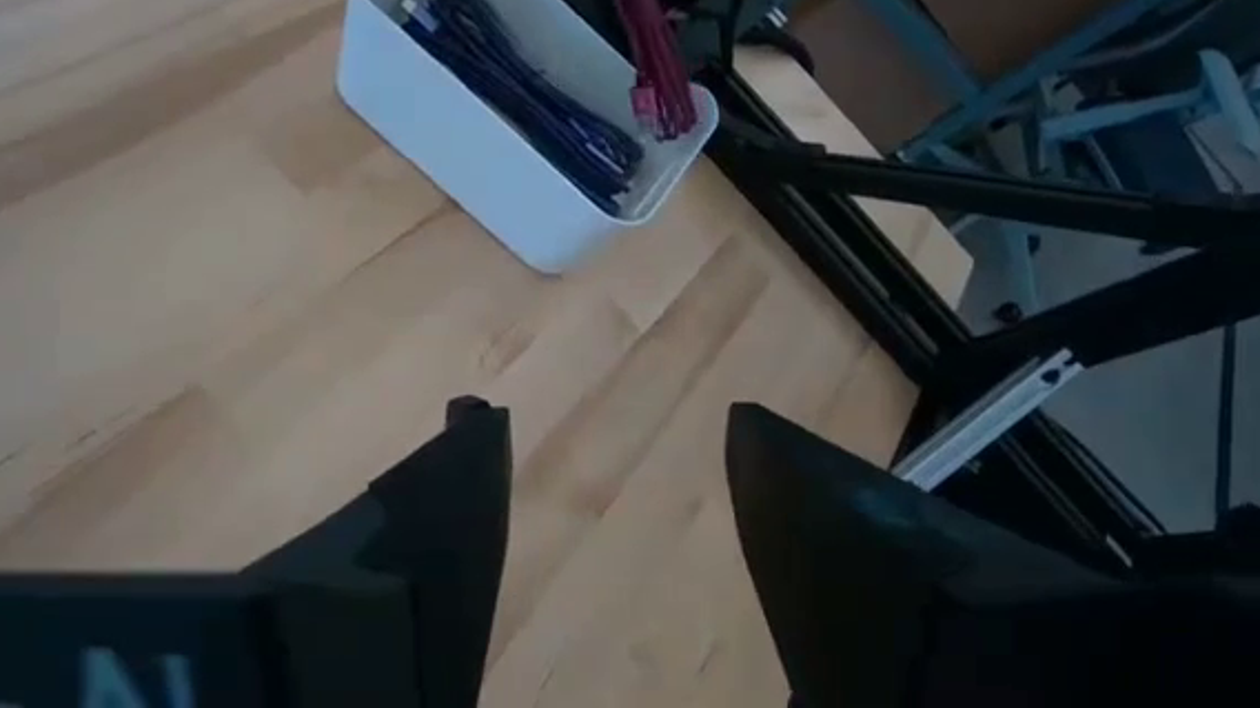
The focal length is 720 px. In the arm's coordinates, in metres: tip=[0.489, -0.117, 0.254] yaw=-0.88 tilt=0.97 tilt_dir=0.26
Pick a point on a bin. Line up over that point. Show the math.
Bin: pixel (489, 176)
Spot straight below the gripper: (282, 610)
Error right in the picture ~ 0.058 m
Error up in the picture ~ 0.213 m
Picture right, in the arm's axes = (cos(yaw), sin(yaw)) = (cos(-0.88), sin(-0.88)) = (0.637, -0.771)
Picture up, in the arm's axes = (-sin(yaw), cos(yaw)) = (0.771, 0.637)
Move = error right * picture right + error up * picture up = 0.058 * (0.637, -0.771) + 0.213 * (0.771, 0.637) = (0.201, 0.091) m
Target = tip + move = (0.489, -0.117) + (0.201, 0.091) = (0.690, -0.026) m
Length of the move = sqrt(0.201**2 + 0.091**2) = 0.221 m
Lined up already (within 0.02 m)? 0.221 >= 0.02, so no
